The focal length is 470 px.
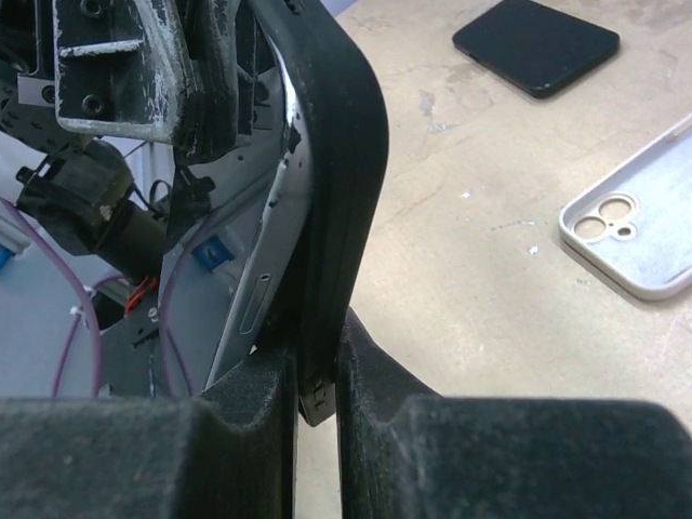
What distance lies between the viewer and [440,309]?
298 mm

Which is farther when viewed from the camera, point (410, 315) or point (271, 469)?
point (410, 315)

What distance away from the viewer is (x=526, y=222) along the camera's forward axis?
0.30m

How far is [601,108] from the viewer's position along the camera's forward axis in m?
0.33

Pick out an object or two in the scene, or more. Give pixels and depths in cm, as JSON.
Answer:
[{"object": "silver-edged phone", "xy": [271, 251], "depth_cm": 9.8}]

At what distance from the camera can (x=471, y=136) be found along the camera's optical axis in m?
0.37

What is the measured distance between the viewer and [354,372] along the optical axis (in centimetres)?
9.1

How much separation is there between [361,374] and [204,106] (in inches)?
2.80

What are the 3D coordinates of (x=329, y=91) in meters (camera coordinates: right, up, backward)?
(-0.003, 0.029, -0.082)

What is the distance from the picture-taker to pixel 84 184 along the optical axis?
37.3cm

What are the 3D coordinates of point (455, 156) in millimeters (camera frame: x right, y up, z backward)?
(85, 80, -371)

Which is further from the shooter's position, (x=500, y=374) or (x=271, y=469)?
(x=500, y=374)

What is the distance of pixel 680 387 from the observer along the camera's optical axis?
21.6 centimetres

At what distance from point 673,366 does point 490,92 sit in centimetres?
25.5

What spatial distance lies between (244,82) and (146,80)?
0.03 m

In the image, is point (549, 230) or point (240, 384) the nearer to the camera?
point (240, 384)

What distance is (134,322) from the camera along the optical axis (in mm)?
430

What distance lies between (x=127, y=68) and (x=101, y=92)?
0.84 inches
